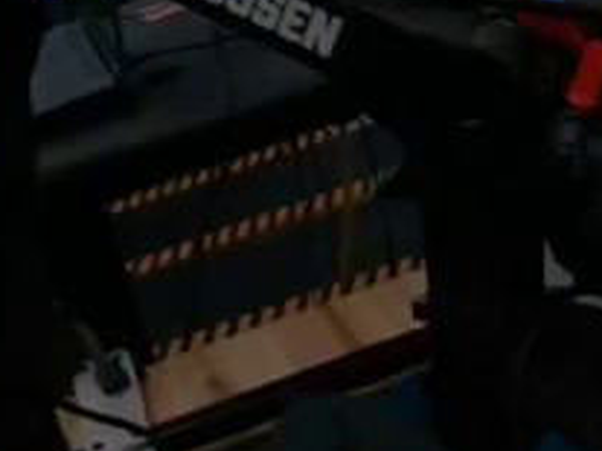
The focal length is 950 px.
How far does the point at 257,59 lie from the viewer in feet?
3.373

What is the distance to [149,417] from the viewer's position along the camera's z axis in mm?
734

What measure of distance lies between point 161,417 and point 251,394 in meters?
0.075

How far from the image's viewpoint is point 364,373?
721 millimetres

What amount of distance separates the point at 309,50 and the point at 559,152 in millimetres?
116

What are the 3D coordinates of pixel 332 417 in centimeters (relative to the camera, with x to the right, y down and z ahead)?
(0.3, 2.0, 9.7)

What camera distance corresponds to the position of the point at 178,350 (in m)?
0.823

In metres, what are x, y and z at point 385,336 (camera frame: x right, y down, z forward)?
(0.067, 0.090, 0.768)

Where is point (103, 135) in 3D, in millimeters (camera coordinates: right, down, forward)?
(-195, -88, 926)

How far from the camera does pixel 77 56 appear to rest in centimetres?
105.3

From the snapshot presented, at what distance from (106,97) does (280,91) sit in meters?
0.180

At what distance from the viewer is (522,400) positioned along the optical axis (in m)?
0.452

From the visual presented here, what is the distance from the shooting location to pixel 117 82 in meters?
0.971

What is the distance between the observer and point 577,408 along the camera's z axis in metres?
0.445

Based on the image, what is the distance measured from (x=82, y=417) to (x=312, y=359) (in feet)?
0.616

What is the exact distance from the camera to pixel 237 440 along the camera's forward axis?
2.243 feet

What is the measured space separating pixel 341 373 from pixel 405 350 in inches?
2.11
